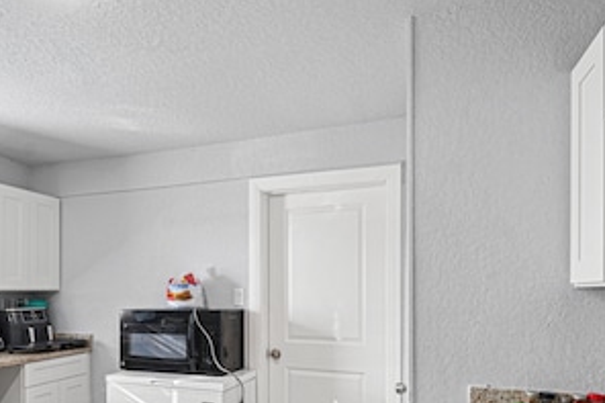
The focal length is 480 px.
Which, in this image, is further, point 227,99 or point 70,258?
point 70,258

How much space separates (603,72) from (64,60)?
2.13 m

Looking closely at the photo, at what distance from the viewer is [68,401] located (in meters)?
3.18

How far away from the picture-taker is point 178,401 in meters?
2.60

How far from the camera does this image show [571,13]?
1.90 metres

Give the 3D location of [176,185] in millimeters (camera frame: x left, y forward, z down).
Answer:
(957, 3569, -94)

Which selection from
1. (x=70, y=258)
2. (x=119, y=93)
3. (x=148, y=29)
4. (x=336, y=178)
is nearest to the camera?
(x=148, y=29)

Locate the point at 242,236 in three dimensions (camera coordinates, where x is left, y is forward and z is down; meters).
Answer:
(0.44, 3.33, 0.27)

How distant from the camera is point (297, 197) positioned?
3.34 m

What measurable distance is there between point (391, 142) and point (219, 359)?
1713mm

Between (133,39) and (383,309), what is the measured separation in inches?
80.3

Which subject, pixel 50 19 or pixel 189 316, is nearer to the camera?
pixel 50 19

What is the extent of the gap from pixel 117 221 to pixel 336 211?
68.0 inches

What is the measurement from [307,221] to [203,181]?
832 millimetres

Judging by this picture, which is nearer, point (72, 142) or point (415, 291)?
point (415, 291)

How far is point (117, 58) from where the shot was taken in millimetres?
2309

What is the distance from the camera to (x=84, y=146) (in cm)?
351

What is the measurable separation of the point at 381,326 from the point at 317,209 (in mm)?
869

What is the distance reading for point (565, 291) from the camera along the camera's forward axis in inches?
67.6

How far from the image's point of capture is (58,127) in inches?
123

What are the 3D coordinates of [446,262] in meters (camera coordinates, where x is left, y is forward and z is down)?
(-0.52, 1.83, 0.25)

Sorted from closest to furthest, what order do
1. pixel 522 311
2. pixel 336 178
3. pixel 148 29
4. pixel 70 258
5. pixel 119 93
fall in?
1. pixel 522 311
2. pixel 148 29
3. pixel 119 93
4. pixel 336 178
5. pixel 70 258

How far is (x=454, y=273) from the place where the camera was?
1814 millimetres
